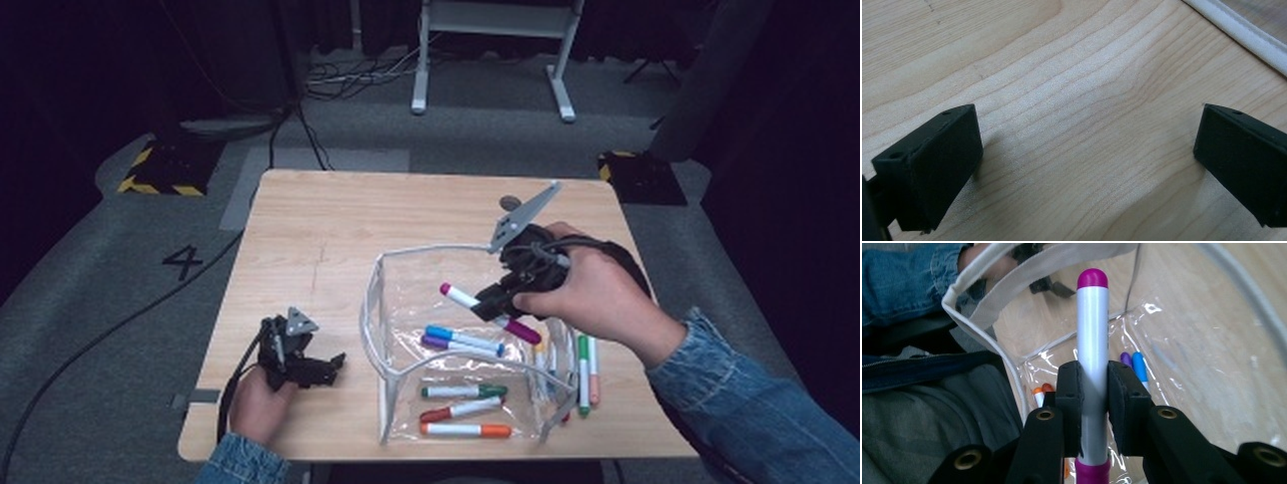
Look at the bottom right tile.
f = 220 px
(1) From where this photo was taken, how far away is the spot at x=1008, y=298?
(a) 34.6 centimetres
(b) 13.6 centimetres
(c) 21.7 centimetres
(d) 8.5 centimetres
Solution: c
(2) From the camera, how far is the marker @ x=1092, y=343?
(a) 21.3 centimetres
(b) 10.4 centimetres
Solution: b
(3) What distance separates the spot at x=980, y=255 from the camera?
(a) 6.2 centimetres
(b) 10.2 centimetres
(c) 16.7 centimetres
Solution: c
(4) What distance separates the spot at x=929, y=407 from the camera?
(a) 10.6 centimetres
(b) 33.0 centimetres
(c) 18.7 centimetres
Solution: b
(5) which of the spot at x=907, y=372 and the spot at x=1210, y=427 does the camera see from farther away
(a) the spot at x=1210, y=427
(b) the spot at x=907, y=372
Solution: b
